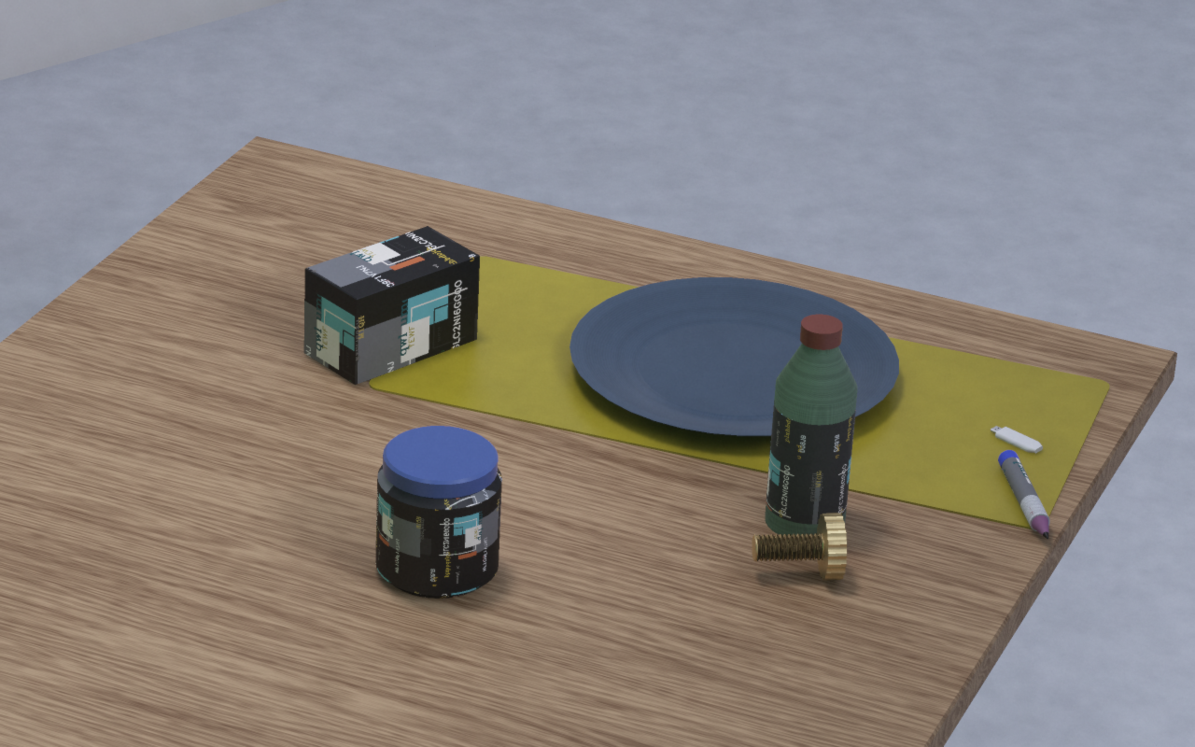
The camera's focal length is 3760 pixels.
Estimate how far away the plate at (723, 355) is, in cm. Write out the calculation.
Real size: about 25.8 cm
Opposite edges: (571, 342), (898, 370)
Apparent size = sqrt((898 - 571)^2 + (370 - 342)^2) = 328 px
Depth = focal length * real size / apparent size = 3760 * 25.8 / 328 = 295.8 cm
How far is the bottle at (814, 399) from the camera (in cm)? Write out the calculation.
Real size: about 16.6 cm
Opposite edges: (803, 533), (822, 314)
Apparent size = sqrt((822 - 803)^2 + (533 - 314)^2) = 220 px
Depth = focal length * real size / apparent size = 3760 * 16.6 / 220 = 283.7 cm
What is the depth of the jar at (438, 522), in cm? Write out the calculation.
Real size: about 12.3 cm
Opposite edges: (436, 598), (441, 426)
Apparent size = sqrt((441 - 436)^2 + (598 - 426)^2) = 172 px
Depth = focal length * real size / apparent size = 3760 * 12.3 / 172 = 268.9 cm
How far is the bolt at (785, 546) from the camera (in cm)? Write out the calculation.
Real size: about 6.8 cm
Opposite edges: (752, 546), (846, 546)
Apparent size = 846 - 752 = 94 px
Depth = focal length * real size / apparent size = 3760 * 6.8 / 94 = 272.0 cm
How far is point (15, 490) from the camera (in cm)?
276.6
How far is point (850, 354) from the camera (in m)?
2.987
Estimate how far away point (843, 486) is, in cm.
274.8
